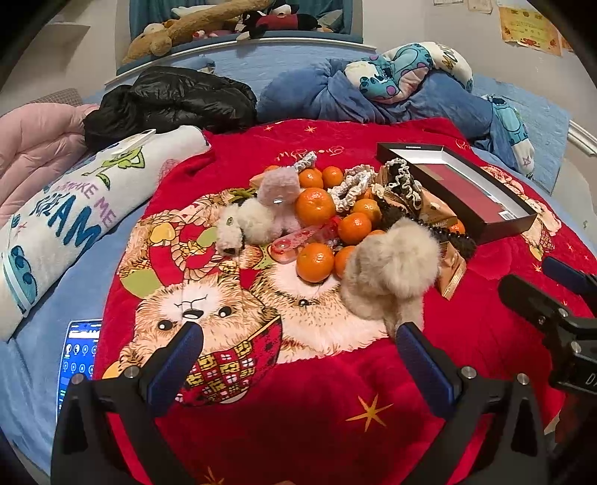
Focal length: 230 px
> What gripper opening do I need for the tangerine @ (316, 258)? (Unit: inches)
The tangerine @ (316, 258): about 1.4 inches.
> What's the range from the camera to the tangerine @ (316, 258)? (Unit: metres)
Approximately 0.212 metres.
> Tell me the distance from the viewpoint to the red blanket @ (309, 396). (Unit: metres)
0.131 metres, roughly.
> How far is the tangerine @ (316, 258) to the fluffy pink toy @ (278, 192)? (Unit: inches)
Just about 2.9 inches.
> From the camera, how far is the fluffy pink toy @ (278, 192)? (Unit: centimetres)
Roughly 21.7 centimetres from the viewpoint.
